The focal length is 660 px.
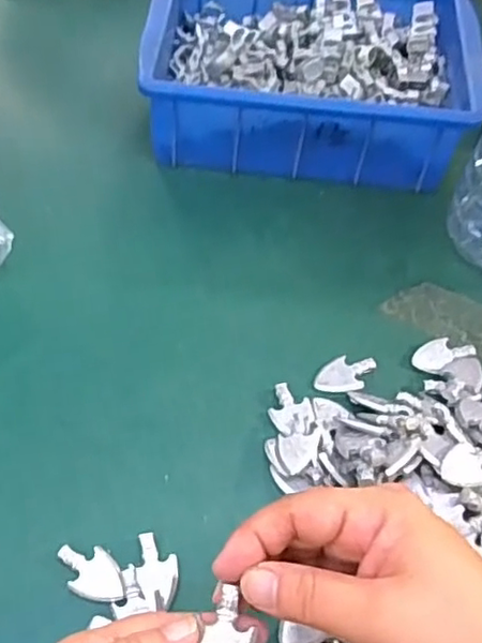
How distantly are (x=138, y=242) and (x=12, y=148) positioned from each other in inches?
5.70

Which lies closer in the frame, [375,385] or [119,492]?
[119,492]

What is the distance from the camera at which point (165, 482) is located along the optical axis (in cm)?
36.5

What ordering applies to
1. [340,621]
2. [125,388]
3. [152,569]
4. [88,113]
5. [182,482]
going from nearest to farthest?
1. [340,621]
2. [152,569]
3. [182,482]
4. [125,388]
5. [88,113]

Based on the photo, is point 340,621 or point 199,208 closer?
point 340,621

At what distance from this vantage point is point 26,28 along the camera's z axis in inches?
24.87

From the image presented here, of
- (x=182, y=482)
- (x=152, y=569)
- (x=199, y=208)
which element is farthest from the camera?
(x=199, y=208)

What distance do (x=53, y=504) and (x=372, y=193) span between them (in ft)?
1.088

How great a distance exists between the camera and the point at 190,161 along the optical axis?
0.521 metres

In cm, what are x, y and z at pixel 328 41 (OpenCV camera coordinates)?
(6.4, -20.7, 52.2)

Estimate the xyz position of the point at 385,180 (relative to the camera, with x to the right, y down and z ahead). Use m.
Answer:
(0.108, -0.105, 0.522)

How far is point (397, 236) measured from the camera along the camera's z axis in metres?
0.501

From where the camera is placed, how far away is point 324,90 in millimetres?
502

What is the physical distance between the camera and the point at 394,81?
51.8 cm

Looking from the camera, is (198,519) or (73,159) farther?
(73,159)

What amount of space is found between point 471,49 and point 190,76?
8.30 inches

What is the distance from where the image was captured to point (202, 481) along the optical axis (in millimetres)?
367

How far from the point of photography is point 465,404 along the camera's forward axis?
401 mm

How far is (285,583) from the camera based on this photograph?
0.239 m

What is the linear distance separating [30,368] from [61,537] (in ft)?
0.375

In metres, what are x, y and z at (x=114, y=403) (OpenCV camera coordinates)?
(-0.078, 0.050, 0.394)

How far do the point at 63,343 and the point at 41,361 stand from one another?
1.9cm

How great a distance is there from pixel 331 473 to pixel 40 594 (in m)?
0.169
